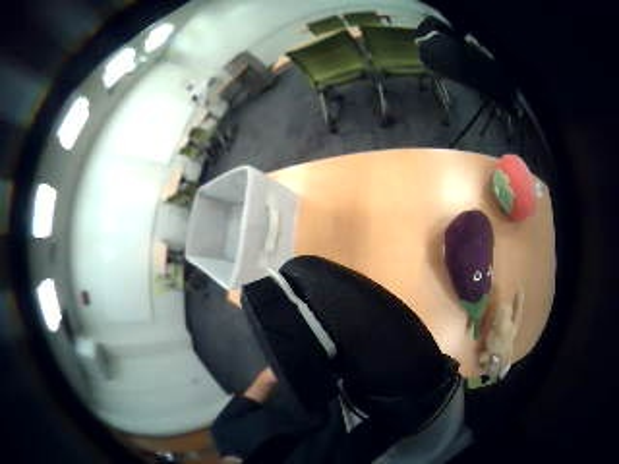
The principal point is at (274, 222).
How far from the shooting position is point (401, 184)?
22.7cm

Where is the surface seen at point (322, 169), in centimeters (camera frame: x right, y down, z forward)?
(11.4, -12.9, 34.4)

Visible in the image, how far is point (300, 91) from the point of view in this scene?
1564mm

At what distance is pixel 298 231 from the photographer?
355 millimetres

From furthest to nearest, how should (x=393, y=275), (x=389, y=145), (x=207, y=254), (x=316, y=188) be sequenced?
(x=389, y=145) > (x=207, y=254) > (x=316, y=188) > (x=393, y=275)

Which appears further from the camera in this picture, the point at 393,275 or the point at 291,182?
the point at 291,182

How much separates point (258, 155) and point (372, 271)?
1.87 m

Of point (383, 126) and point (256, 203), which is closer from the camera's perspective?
point (256, 203)

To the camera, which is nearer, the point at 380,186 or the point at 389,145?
the point at 380,186

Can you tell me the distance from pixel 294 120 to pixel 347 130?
69.1 centimetres

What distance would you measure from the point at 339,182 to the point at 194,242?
1.604ft

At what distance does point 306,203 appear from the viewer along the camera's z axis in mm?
355

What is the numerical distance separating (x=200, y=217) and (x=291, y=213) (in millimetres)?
337

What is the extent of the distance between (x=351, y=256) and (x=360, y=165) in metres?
0.19

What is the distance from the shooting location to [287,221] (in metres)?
0.35

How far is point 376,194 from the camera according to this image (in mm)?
257

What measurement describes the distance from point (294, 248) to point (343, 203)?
15.0 centimetres

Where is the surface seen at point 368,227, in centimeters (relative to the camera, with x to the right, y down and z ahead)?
(17.9, 1.0, 25.9)

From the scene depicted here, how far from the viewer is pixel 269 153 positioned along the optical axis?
5.453 feet

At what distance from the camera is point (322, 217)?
0.32m

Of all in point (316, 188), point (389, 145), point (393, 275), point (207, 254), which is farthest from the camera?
point (389, 145)

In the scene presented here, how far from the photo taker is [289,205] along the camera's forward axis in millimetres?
356

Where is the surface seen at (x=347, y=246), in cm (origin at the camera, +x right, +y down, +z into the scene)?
(14.3, 4.9, 27.9)
